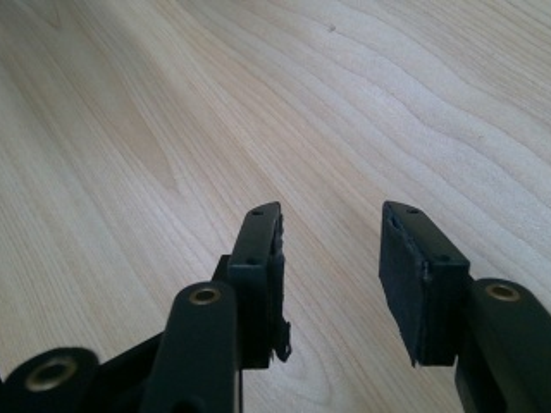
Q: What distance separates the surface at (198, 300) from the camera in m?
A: Roughly 0.072 m.
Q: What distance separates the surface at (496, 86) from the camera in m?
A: Roughly 0.158 m.
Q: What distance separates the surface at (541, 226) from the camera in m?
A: Roughly 0.139 m.
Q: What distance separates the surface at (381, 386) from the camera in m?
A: Roughly 0.140 m.
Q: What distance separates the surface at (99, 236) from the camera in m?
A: Roughly 0.189 m.
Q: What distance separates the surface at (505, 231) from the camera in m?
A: Roughly 0.142 m.
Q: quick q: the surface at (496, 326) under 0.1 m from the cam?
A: Yes.
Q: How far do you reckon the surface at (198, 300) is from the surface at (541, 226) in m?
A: I get 0.137 m.
